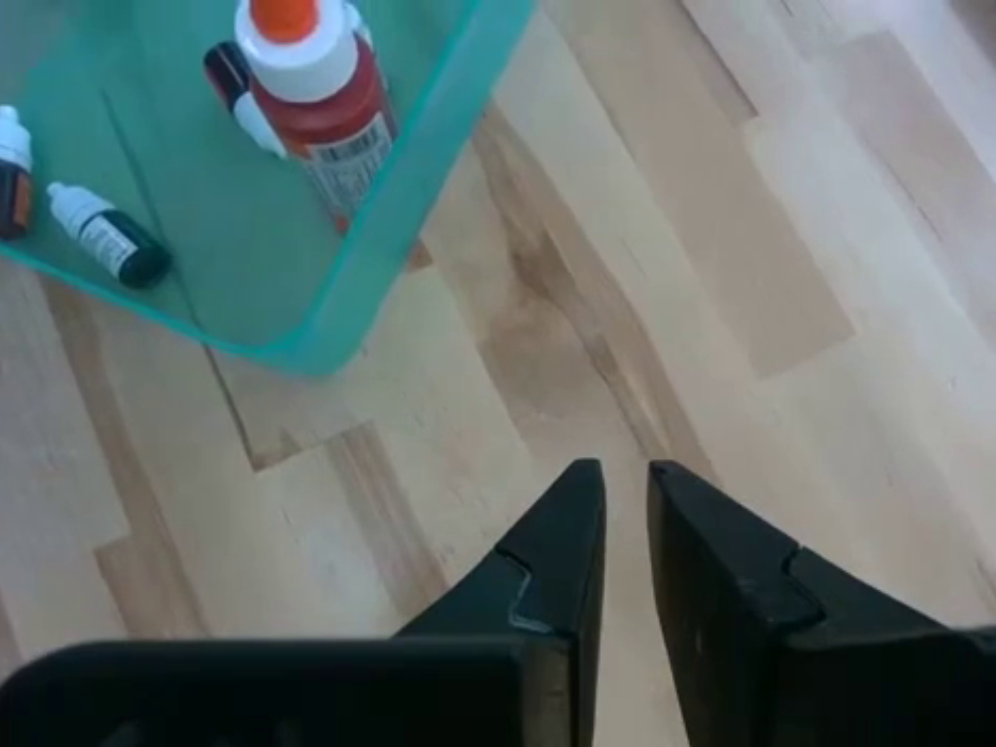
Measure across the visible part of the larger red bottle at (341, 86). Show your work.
Physical size ≈ 3.3 cm
Edges: (275, 127), (377, 65)
Size in the image = √((377 - 275)² + (127 - 65)²) = 119 px
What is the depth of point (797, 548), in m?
0.08
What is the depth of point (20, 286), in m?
0.25
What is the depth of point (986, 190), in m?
0.28
